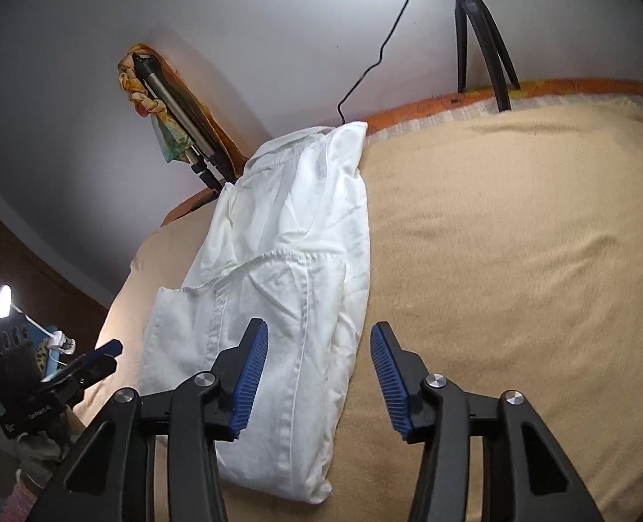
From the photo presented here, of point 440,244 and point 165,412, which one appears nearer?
point 165,412

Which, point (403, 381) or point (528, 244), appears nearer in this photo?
point (403, 381)

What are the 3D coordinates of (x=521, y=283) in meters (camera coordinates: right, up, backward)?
(0.131, -0.014, -0.146)

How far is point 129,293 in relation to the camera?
48.3 centimetres

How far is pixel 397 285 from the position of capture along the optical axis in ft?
0.654

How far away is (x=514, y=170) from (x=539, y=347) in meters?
0.154

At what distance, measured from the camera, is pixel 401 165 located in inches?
10.81

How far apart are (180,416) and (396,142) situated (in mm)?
334

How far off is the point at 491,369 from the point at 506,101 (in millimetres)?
289

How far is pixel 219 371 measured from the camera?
8.2 cm

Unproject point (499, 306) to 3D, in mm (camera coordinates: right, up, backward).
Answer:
(114, -29, -149)

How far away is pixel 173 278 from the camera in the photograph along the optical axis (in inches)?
15.91

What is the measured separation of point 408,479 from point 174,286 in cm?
39.7

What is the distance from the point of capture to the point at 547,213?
156 millimetres

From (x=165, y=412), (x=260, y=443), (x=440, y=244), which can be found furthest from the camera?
(x=440, y=244)

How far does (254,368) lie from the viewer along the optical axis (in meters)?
0.095

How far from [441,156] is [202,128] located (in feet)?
1.265

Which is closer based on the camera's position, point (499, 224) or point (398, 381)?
point (398, 381)

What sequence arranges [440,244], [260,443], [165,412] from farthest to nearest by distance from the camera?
[440,244] > [260,443] > [165,412]

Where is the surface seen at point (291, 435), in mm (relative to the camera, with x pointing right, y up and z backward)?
(-17, -104, -141)

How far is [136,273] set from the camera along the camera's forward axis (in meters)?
0.521

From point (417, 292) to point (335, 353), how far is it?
7.2 cm

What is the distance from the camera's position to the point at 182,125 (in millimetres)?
398
